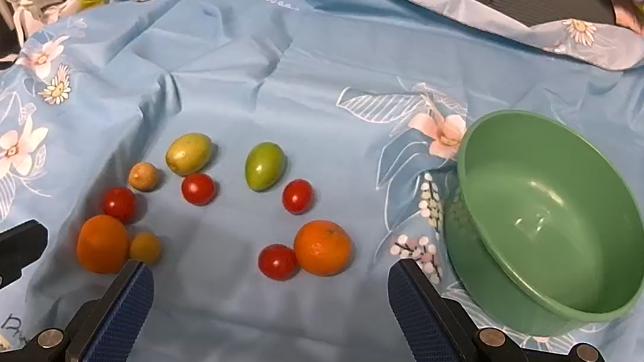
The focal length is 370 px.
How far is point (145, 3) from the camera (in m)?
0.566
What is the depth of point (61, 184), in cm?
32.2
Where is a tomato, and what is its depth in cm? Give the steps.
Position in the image: (277, 261)
Edges: (257, 262), (297, 262)
Size in pixels = 297 − 257 = 40 px
Real size ≈ 2.9 cm
Distance from the camera = focal length × real size ÷ size in pixels = 370 × 2.9 ÷ 40 = 26.8 cm
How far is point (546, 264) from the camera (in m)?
0.259
